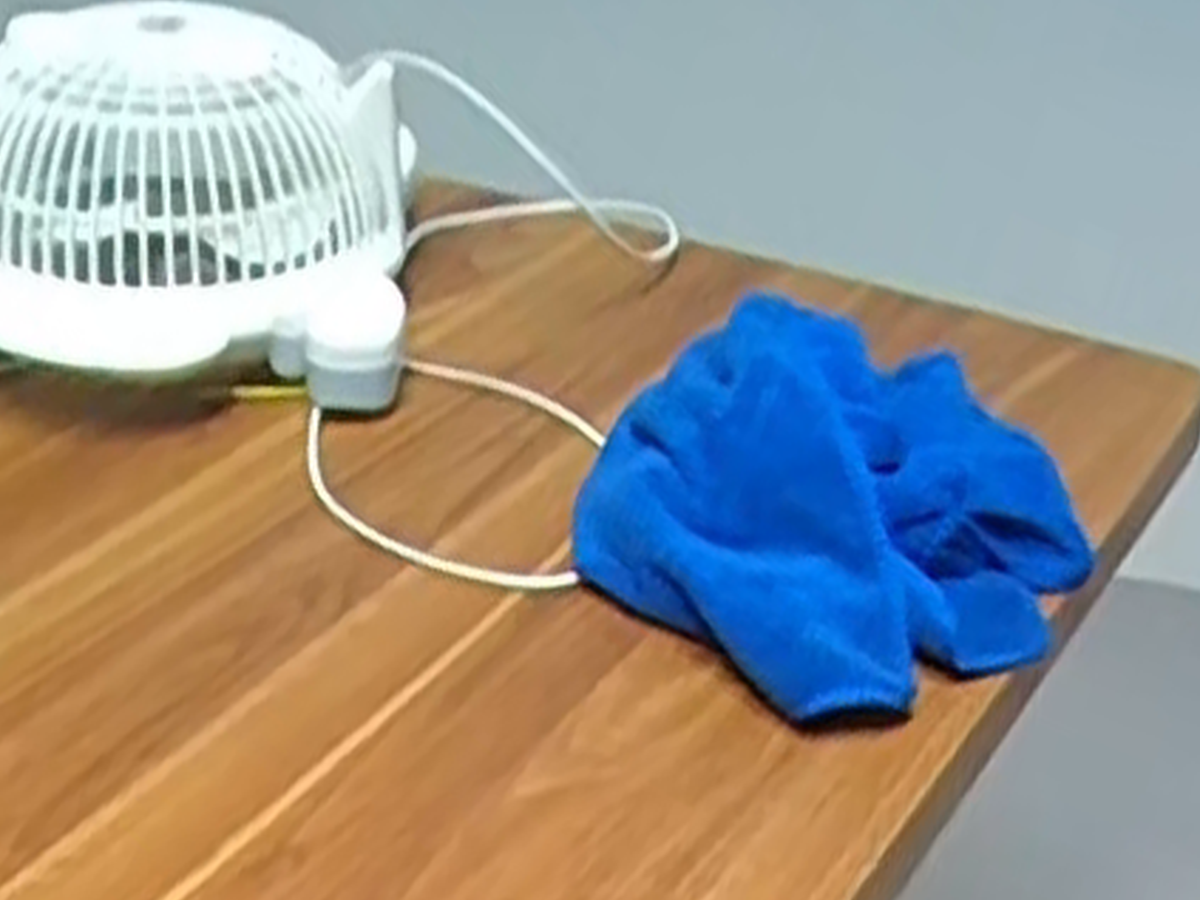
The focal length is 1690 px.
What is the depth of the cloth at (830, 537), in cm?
65.9
